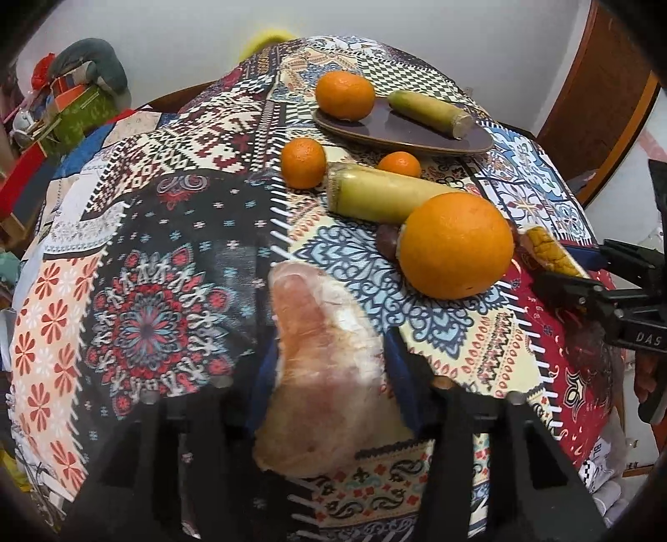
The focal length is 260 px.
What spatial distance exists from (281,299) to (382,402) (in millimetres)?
66

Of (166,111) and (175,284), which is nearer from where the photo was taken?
(175,284)

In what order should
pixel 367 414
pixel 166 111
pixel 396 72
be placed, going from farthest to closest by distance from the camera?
pixel 166 111, pixel 396 72, pixel 367 414

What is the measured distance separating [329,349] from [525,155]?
1.292 feet

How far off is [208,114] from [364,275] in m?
0.247

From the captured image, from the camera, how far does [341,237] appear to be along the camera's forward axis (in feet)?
0.511

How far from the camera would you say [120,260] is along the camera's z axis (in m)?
0.126

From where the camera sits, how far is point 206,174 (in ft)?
0.548

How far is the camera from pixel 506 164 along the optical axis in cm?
22.7

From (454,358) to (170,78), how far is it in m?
1.667

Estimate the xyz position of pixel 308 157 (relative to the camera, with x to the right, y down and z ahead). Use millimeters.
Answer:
(-17, -73, 156)

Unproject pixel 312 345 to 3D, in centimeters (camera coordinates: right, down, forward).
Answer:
(-0.9, 3.2, 10.4)

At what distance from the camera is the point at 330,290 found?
0.381 feet

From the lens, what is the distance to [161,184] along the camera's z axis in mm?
159

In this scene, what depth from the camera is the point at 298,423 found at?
9.2 cm

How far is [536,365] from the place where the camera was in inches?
4.22

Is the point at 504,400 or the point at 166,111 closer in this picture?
the point at 504,400

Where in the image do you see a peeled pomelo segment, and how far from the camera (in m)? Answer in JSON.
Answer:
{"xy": [321, 375], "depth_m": 0.098}
